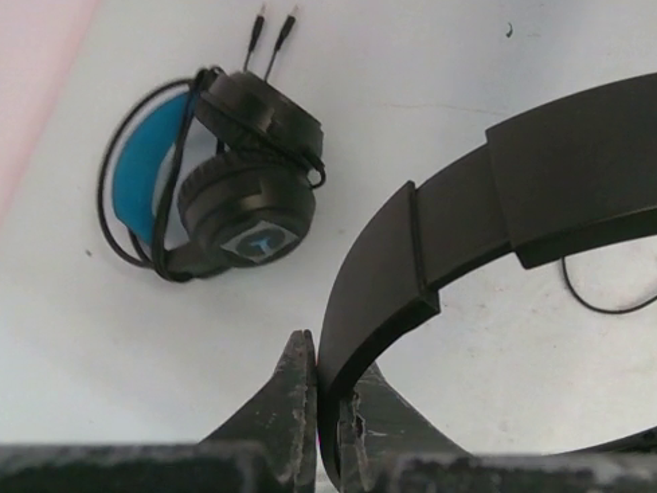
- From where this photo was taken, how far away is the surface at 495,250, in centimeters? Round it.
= 8
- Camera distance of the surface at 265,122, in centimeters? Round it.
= 41
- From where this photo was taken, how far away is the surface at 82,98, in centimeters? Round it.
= 62
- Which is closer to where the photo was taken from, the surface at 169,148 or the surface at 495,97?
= surface at 495,97
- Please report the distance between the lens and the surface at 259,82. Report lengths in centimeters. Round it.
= 42
